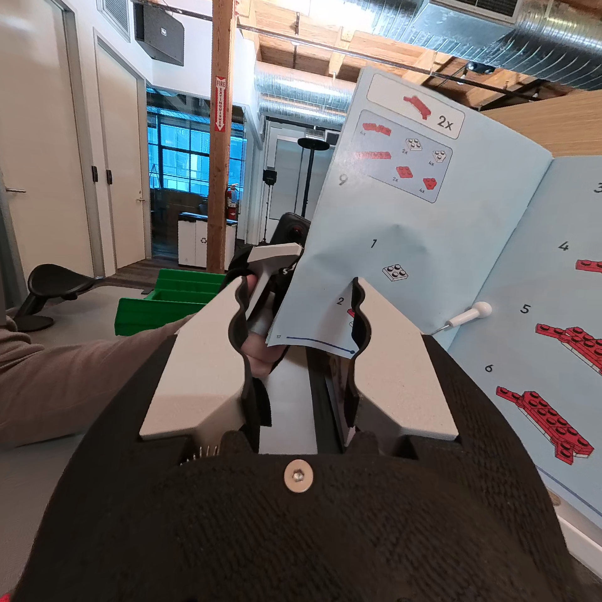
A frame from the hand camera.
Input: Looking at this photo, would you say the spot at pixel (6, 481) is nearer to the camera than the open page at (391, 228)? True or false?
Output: false
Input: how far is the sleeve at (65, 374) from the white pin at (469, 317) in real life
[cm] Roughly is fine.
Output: 38
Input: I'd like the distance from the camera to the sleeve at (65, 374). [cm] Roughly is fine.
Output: 27
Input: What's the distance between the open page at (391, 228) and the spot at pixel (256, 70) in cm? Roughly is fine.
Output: 486
